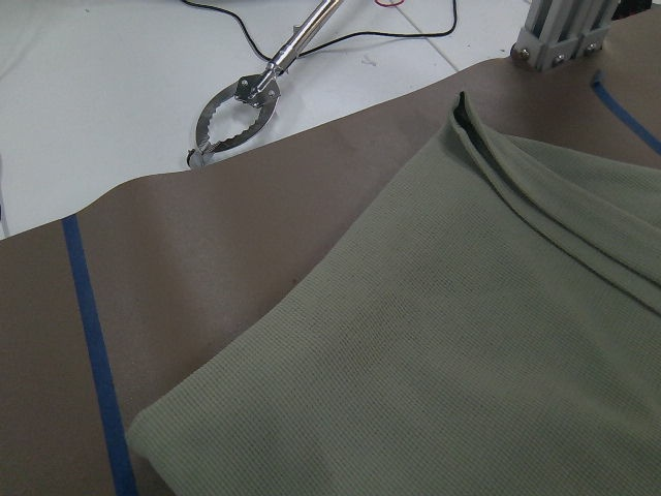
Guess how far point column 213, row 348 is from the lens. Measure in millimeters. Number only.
276
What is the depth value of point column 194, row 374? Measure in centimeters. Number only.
25.2
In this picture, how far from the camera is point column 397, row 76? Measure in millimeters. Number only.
554
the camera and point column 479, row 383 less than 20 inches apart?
yep
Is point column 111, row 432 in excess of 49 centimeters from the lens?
nope
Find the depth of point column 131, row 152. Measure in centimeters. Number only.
50.7
